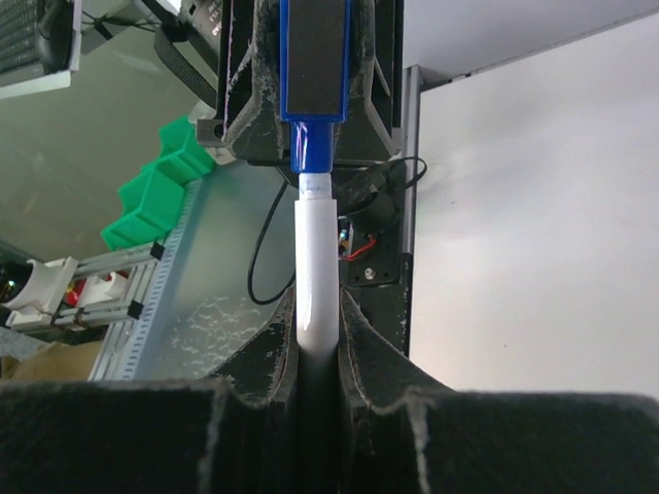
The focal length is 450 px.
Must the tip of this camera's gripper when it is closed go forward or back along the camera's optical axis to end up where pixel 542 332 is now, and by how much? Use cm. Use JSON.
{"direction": "forward", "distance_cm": 28.4}

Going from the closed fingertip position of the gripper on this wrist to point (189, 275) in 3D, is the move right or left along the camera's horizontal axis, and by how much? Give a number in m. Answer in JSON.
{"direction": "left", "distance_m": 0.240}

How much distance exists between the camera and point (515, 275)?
47.8 centimetres

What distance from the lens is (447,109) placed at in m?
0.66

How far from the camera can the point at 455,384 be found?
45.1 centimetres

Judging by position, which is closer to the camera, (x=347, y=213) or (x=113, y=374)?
(x=347, y=213)

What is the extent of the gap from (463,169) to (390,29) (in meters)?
0.45

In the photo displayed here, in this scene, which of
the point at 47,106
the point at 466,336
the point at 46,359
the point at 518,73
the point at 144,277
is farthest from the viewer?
the point at 47,106

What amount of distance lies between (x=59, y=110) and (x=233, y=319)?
124.5 centimetres

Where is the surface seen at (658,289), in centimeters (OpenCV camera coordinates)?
(29.8, 3.9, 40.2)

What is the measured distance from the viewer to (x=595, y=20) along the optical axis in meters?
0.63

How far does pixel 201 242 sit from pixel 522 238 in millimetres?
545

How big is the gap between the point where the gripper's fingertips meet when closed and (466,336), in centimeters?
36.2

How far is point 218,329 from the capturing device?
0.66m

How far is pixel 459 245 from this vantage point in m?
0.53

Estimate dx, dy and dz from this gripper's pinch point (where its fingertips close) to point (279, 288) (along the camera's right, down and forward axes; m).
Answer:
(-0.069, 0.043, 0.491)

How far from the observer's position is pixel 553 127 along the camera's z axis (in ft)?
1.80

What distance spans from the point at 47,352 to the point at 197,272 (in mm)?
501

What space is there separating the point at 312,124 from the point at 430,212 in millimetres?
506

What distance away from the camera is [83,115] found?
58.32 inches

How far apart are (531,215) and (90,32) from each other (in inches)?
30.38

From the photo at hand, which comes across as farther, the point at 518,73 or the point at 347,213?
the point at 518,73

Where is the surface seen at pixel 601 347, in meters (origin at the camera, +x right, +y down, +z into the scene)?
(0.247, 0.091, 0.402)

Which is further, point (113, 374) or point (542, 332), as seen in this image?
point (113, 374)

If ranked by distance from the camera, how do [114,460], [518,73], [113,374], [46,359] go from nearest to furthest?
[114,460] → [518,73] → [113,374] → [46,359]

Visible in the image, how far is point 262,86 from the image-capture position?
3.98 inches

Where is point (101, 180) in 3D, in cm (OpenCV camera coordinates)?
(-89.0, -25.9, 171.1)
